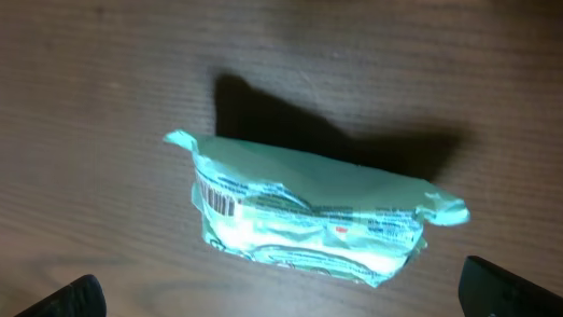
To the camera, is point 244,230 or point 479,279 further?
point 244,230

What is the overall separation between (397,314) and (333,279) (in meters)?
0.05

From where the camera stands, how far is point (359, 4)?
14.0 centimetres

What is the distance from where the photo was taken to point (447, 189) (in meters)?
0.17

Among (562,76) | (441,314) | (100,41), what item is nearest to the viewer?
(562,76)

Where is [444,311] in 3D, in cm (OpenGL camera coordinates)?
(9.5, -8.9, -20.4)

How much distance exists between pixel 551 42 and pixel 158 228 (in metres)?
0.22

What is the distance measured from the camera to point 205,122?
0.583 feet

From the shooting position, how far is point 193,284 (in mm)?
239

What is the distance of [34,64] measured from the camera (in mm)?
182

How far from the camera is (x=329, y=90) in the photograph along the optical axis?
15.8cm

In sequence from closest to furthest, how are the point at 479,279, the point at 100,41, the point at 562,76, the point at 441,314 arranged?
the point at 479,279
the point at 562,76
the point at 100,41
the point at 441,314

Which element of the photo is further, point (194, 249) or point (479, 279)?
point (194, 249)

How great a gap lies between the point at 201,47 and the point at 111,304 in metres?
0.23

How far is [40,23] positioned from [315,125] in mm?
146

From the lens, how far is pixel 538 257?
17.5 centimetres

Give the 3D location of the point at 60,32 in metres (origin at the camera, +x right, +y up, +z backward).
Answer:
(-0.110, 0.062, -0.171)

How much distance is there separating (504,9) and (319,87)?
7.4cm

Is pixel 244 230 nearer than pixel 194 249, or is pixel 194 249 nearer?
pixel 244 230

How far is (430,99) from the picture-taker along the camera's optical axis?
15.1 centimetres

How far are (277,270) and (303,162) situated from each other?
0.293 ft

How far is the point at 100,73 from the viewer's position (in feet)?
0.58

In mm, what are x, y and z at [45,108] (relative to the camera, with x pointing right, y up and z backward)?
(-134, 29, -195)
